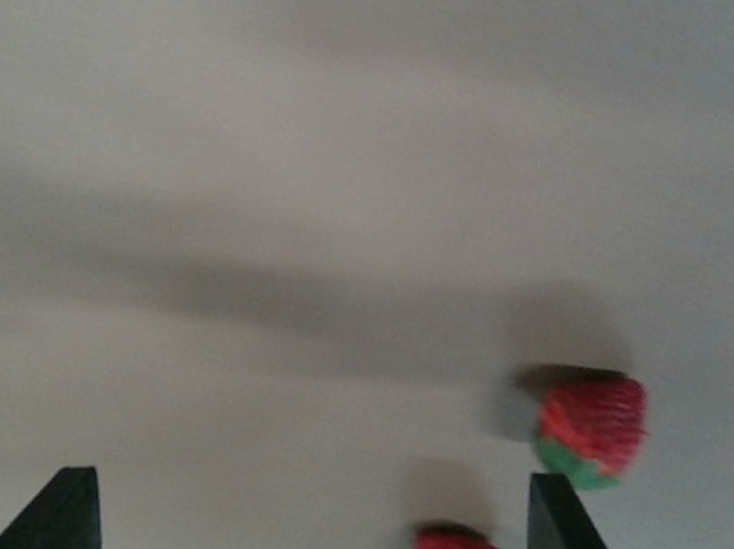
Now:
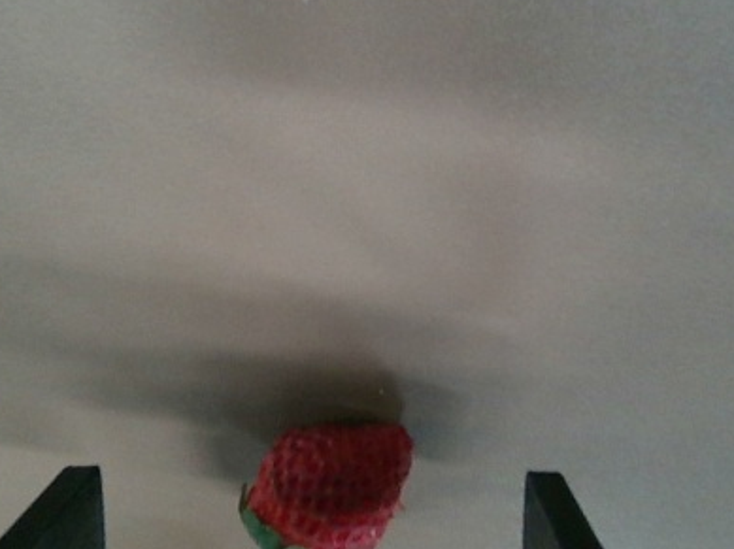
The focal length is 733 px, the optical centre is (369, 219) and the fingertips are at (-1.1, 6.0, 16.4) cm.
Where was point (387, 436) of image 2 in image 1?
[633, 386]
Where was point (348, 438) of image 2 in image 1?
[608, 388]
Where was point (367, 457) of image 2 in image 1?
[625, 400]
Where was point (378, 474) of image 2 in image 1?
[634, 411]
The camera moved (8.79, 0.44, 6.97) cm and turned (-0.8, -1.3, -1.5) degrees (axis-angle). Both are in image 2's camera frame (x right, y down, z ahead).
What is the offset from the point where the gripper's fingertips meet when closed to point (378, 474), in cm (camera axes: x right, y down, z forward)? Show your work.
In image 1: (634, 411)
Lens distortion: small
With the camera's turn undone = (634, 411) rotated by (0.8, 1.3, 1.5) degrees = (647, 409)
Shift in x = 647 - 378 = 269 px
Pixels from centre = 647 - 369 = 278 px
Depth = (focal length · move right - pixels from centre · move ahead) / shift = (733 · 8.79 - 278 · 6.97) / 269 = (6443.07 - 1937.66) / 269 = 4505.41 / 269 = 16.7 cm
Right of the camera = (x - centre x) · depth / focal length = (378 - 369) · 16.7 / 733 = 0.2 cm
Down from the camera = (y - centre y) · depth / focal length = (474 - 219) · 16.7 / 733 = 5.8 cm
Offset = (right, down, depth) - fingertips = (0.2, 5.8, 16.7) - (-1.1, 6.0, 16.4) = (1.3, -0.2, 0.3) cm
Would closing now pinch that exact spot? yes
